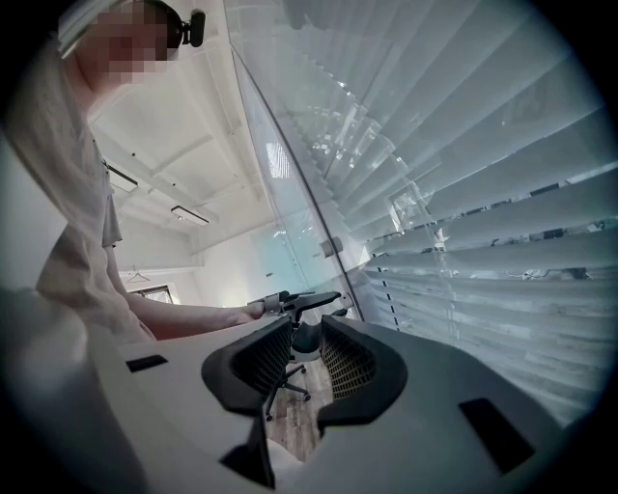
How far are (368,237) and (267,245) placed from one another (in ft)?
14.792

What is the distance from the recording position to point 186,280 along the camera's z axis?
11.989 feet

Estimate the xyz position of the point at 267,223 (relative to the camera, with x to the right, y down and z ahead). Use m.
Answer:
(-1.310, -0.707, 4.615)

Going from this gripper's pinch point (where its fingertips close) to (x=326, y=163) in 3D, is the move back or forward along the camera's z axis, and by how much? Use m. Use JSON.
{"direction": "forward", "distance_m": 0.101}

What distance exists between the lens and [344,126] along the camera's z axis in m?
0.132

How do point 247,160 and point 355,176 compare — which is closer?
point 355,176

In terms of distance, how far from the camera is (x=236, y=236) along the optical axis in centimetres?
442.9

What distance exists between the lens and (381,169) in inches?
4.56

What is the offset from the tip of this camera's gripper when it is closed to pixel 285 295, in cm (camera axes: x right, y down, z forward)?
(-3.9, 5.0, 17.8)

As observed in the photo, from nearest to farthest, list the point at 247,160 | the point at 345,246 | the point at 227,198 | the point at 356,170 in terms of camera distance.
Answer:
the point at 356,170, the point at 345,246, the point at 247,160, the point at 227,198

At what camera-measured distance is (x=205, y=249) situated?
4.241 metres

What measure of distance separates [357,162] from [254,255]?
15.107 feet

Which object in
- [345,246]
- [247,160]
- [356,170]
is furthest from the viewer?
[247,160]

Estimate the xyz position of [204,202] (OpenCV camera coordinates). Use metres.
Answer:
(-2.682, -1.109, 3.222)

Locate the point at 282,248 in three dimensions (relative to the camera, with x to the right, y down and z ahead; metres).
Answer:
(-0.812, 0.106, 4.526)

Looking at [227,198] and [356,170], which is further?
[227,198]

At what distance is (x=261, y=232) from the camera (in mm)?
4541

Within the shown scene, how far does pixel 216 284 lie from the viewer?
4108mm

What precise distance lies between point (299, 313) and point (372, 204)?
0.210m

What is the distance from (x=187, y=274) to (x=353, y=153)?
5.401 metres

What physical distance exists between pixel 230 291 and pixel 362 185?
4913 millimetres

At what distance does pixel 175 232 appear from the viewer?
359.4 centimetres

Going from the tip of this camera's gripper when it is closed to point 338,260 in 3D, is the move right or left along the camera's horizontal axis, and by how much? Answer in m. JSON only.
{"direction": "right", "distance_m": 0.059}

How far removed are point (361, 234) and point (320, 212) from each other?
8.6 centimetres

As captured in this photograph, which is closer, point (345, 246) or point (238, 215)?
point (345, 246)

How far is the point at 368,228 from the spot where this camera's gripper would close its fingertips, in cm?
13.3

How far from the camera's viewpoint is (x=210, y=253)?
4253 mm
